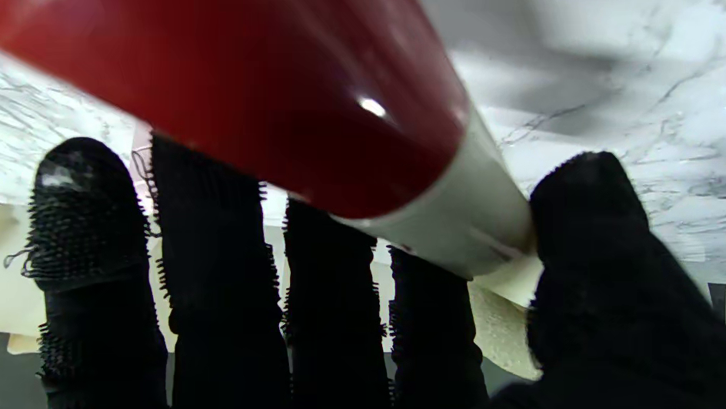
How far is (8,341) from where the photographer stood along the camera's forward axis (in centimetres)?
44.6

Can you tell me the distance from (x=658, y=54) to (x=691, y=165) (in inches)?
6.20

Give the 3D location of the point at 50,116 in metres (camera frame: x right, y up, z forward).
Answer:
(-0.165, 0.046, 0.208)

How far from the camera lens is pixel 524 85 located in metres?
0.179

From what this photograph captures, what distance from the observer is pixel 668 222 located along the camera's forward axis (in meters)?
0.444

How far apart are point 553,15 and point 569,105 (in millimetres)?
71

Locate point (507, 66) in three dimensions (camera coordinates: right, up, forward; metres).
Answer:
(0.055, 0.053, 0.164)

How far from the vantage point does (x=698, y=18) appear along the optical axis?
0.452 ft

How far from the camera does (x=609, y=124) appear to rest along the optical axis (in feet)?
0.706

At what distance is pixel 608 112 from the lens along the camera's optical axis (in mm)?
202

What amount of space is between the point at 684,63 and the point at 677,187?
0.649 ft

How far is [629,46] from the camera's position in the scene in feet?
0.498

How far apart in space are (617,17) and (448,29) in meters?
0.052

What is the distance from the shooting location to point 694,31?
145 mm

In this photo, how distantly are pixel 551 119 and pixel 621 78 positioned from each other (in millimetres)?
39

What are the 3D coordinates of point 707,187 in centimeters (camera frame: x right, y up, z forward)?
(24.9, 1.3, 32.1)

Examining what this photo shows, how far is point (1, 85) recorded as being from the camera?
0.575 ft

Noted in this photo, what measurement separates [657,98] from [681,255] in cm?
59.3
